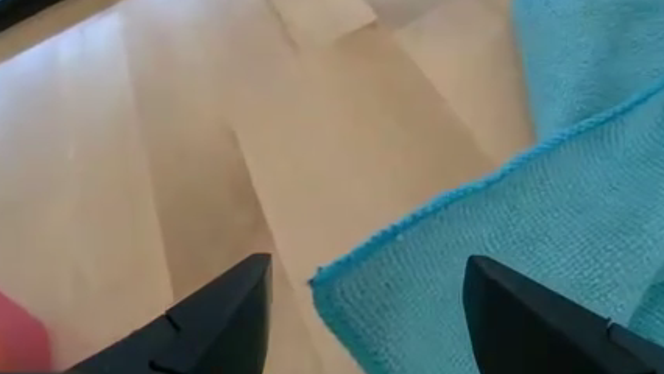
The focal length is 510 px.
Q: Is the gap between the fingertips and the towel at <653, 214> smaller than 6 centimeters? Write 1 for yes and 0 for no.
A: 0
